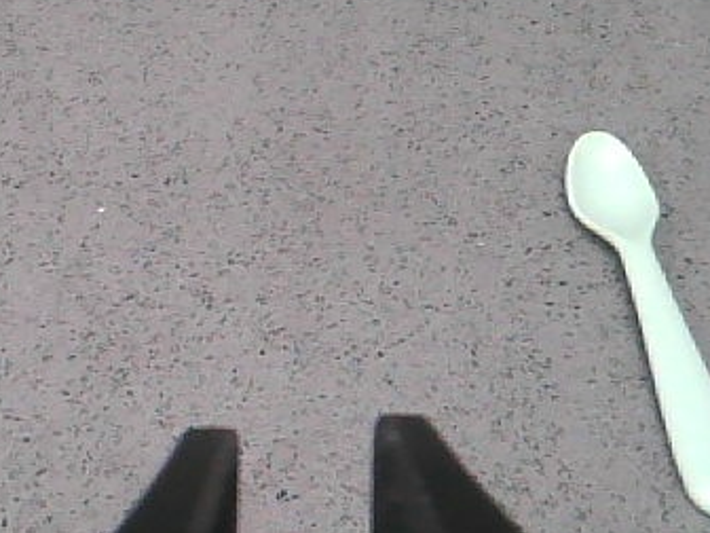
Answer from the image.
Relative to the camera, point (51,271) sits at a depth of 38.6 cm.
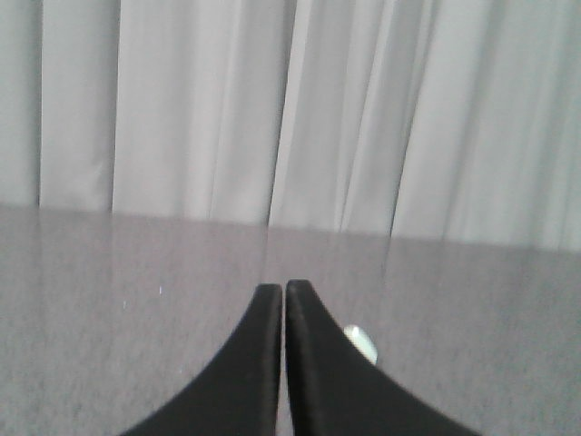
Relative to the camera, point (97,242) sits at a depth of 64.5 cm.
